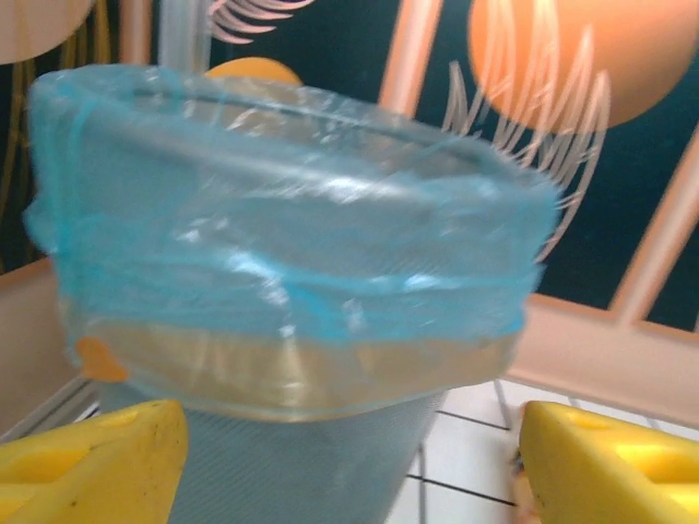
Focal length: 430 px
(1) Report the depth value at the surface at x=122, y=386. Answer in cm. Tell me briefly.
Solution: Roughly 15.2 cm.
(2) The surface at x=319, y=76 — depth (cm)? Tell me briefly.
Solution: About 51.1 cm.
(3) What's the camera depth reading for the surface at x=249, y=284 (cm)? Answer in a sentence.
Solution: Its depth is about 12.3 cm.
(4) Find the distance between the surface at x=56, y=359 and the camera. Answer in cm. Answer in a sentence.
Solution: It's roughly 43.7 cm from the lens.
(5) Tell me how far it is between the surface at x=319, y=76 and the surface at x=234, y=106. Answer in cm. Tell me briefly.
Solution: Around 21.8 cm.
